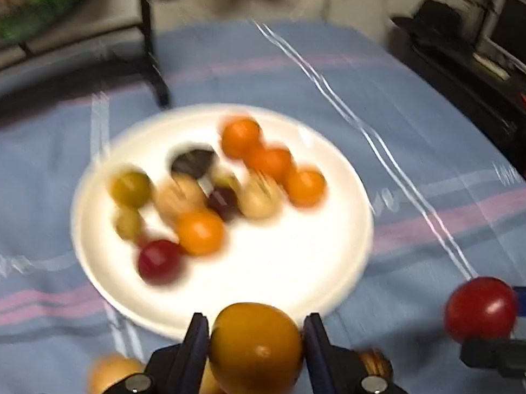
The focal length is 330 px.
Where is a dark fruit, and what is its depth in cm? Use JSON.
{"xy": [160, 260], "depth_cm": 22.6}
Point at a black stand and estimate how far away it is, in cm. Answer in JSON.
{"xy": [120, 67], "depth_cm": 39.9}
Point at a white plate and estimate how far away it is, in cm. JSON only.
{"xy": [298, 262], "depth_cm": 27.2}
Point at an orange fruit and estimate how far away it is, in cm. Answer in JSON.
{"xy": [255, 346], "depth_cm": 10.6}
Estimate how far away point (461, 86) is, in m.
0.859
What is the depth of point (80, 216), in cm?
25.3
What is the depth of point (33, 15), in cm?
27.8
